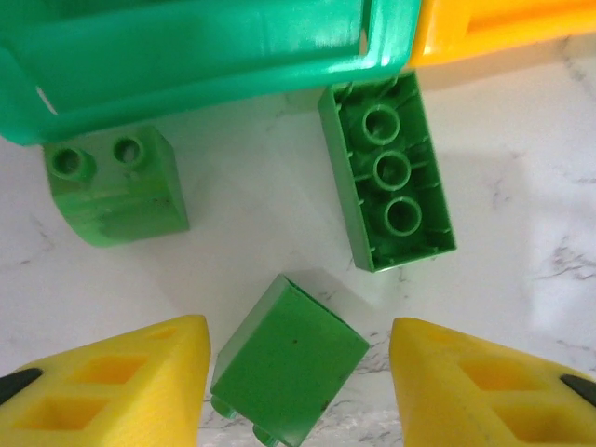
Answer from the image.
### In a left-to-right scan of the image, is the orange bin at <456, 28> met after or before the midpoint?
After

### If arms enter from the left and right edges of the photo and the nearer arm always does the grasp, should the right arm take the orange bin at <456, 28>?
Yes

